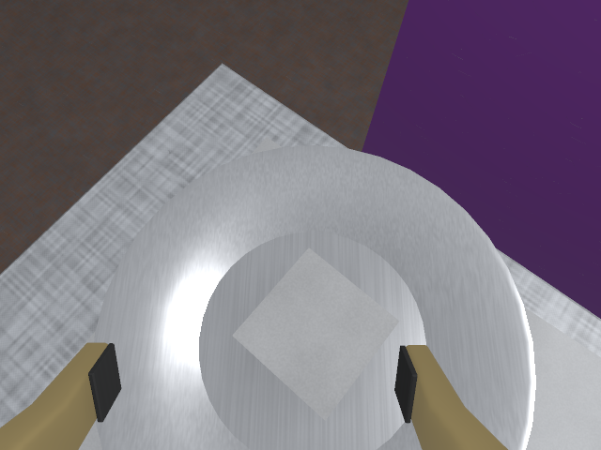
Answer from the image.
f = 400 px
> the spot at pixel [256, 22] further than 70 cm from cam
Yes.
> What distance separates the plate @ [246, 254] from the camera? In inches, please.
7.3 in, roughly.
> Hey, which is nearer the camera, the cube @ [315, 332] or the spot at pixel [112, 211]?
The cube @ [315, 332] is the nearer one.
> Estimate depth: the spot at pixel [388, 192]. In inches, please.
Depth: 7.2 in.
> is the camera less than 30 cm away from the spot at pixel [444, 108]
No.
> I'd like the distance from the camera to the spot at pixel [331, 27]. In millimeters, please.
I'd say 1284 mm.
